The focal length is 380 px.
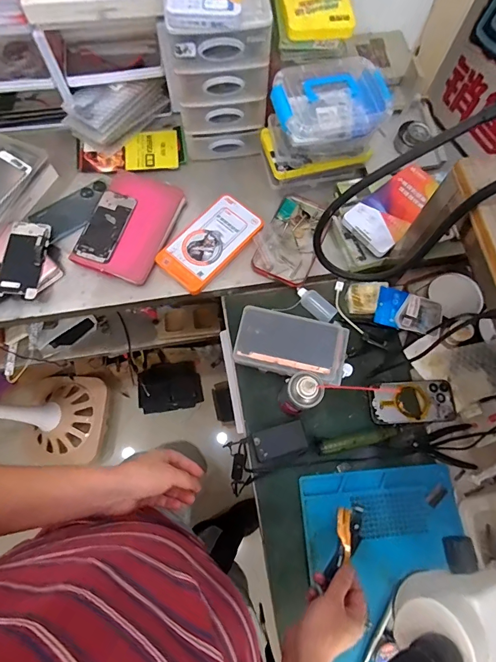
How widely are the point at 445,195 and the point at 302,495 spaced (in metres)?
0.484

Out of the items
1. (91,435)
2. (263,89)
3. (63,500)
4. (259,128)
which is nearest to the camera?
(63,500)

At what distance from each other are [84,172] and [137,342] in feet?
1.275

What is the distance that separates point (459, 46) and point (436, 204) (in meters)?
1.415

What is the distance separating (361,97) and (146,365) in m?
1.044

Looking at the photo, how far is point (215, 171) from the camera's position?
76.8 centimetres

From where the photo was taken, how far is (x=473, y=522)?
1.962 ft

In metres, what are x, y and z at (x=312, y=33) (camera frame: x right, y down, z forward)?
(0.101, -0.465, 0.600)

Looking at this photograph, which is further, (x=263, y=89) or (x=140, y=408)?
(x=140, y=408)

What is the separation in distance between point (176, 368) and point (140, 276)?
0.775 meters

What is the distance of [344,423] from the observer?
65.8 cm

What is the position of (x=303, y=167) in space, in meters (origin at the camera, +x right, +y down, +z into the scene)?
(0.100, -0.294, 0.693)

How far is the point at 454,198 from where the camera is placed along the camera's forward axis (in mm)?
478

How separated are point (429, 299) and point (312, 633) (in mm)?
538

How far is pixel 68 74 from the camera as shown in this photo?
70.1cm

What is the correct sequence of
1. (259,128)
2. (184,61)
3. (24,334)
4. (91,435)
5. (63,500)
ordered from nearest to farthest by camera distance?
(63,500), (184,61), (259,128), (24,334), (91,435)

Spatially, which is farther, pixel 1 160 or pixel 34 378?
pixel 34 378

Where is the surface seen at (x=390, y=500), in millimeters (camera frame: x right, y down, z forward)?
(231, 276, 624)

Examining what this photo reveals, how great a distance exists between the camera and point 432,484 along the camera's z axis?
2.059 feet

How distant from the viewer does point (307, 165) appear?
2.266 feet

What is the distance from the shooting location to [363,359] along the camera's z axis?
0.699 meters

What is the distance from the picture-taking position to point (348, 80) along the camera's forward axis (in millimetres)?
611
